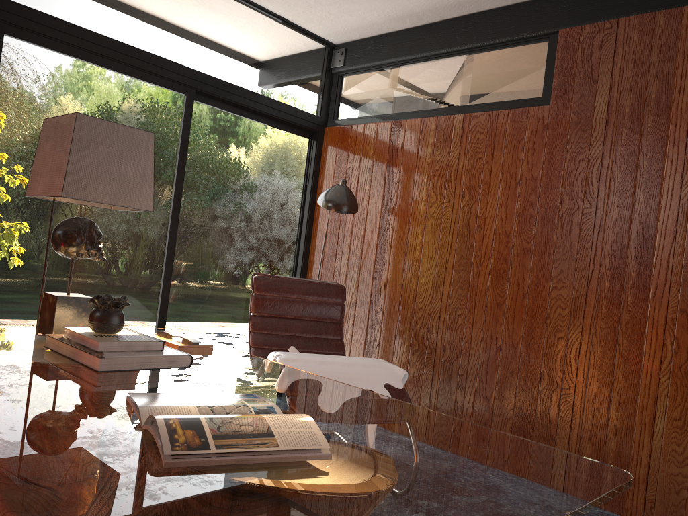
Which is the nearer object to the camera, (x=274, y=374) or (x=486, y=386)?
(x=274, y=374)

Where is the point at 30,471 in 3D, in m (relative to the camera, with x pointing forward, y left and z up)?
(0.86, 0.45, -0.31)

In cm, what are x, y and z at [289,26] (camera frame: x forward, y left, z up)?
(402, 37, 156)

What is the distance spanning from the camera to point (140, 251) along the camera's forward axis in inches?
133

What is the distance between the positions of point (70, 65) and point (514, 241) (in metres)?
2.48

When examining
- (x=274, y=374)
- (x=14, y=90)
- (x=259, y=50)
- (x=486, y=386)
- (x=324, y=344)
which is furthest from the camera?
(x=259, y=50)

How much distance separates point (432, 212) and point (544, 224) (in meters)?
0.72

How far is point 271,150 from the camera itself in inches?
160

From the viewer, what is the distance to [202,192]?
3687mm

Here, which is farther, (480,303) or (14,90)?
(480,303)

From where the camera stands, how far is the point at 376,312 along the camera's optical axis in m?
3.83

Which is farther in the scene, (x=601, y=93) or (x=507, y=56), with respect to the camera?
(x=507, y=56)

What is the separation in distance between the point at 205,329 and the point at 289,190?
1.13 meters

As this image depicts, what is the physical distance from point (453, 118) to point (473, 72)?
29 centimetres

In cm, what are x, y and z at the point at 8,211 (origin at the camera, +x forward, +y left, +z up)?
(286, 161, 22)

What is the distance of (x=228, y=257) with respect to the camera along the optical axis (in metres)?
3.87

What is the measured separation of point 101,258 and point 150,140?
0.44m

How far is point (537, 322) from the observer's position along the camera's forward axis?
3.10 m

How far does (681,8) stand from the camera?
109 inches

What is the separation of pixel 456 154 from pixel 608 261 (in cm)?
109

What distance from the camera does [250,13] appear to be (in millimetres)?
3789

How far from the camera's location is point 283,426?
3.65ft

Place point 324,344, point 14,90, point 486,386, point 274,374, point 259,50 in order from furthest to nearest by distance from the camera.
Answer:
point 259,50 → point 324,344 → point 486,386 → point 14,90 → point 274,374
